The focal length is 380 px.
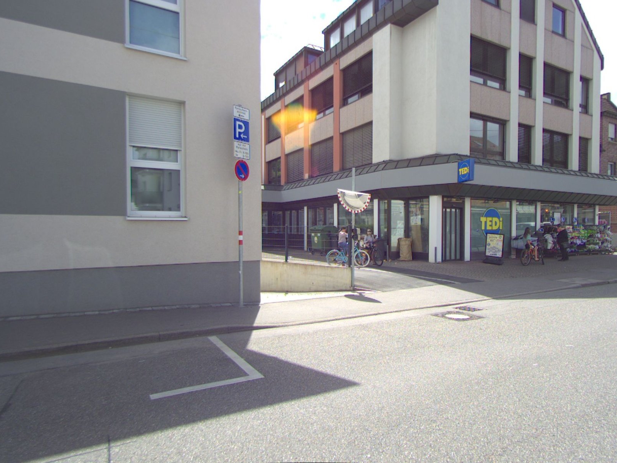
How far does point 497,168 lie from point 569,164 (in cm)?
763

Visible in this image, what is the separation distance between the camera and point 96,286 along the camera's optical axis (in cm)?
659

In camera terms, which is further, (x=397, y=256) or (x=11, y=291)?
(x=397, y=256)

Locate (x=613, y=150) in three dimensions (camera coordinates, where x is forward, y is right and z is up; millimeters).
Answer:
(30131, 24598, 6265)

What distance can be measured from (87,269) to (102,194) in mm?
1259

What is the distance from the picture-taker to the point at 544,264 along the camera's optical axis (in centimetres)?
1437

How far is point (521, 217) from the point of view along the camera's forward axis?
57.1ft

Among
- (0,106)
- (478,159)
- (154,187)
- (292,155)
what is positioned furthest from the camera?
(292,155)

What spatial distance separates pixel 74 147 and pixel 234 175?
2677 mm

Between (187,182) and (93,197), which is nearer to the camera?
(93,197)

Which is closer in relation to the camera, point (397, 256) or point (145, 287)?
point (145, 287)

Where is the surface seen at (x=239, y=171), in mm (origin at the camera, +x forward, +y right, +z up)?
(7535, -1360, 1142)

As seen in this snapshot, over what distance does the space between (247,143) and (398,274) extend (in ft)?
20.0

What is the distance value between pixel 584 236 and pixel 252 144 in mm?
19153

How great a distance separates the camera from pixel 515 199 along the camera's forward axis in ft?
56.8

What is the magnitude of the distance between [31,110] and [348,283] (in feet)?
24.6

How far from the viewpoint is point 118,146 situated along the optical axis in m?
6.72

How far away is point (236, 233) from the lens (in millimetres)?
7478

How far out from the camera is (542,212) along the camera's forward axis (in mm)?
18979

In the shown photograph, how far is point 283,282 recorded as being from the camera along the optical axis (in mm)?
11849

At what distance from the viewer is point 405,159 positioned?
49.7 feet

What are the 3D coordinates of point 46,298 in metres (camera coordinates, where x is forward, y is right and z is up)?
(6.27, -4.28, -1.05)

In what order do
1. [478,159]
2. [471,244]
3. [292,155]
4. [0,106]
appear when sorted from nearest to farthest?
[0,106] → [478,159] → [471,244] → [292,155]
